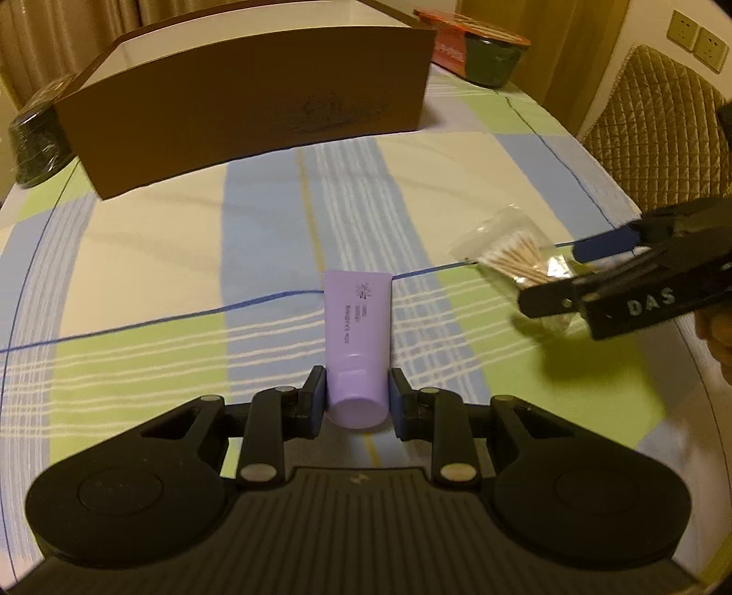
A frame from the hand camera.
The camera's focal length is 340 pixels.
What's the distance from my viewpoint to pixel column 474, row 198? Answer: Pixel column 474, row 198 lies at roughly 269 mm from the camera.
What's the depth of pixel column 562, row 371 in this frame? Answer: From the lens, pixel column 562, row 371 is about 187 mm away.
Looking at this photo, what's the depth of pixel column 363, row 424? Answer: The range from the camera to pixel column 363, row 424 is 135 mm.
What's the distance from my viewpoint to pixel column 448, row 294? Answer: Looking through the camera, pixel column 448, row 294 is about 215 mm away.
What distance is pixel column 201, row 107 from the camera at? Answer: The image puts pixel column 201, row 107 at a depth of 224 mm.
